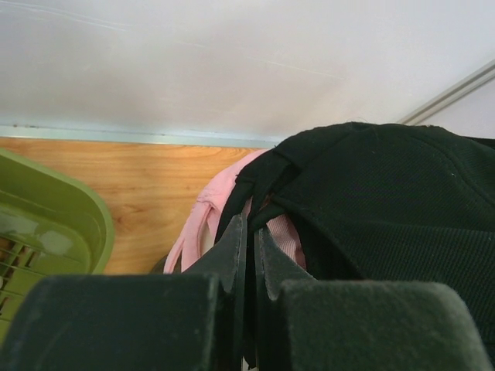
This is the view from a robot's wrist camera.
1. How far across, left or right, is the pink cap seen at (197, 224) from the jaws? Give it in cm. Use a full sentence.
Relative to the jaws, the side-to-side position of the pink cap seen at (197, 224) is 3.1 centimeters left.
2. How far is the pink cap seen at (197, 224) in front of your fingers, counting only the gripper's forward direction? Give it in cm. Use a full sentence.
The remaining forward travel before the fingers are even with the pink cap seen at (197, 224) is 1.2 centimeters.
